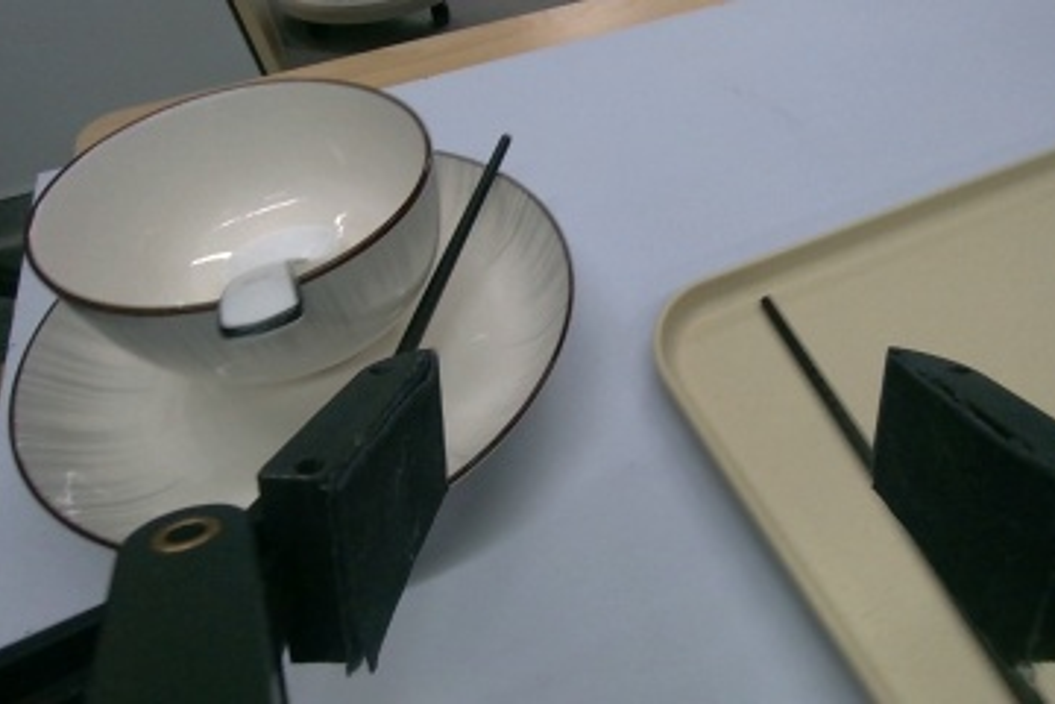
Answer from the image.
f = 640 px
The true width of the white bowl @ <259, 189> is 0.115 m.
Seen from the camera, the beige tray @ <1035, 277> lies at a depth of 0.251 m.
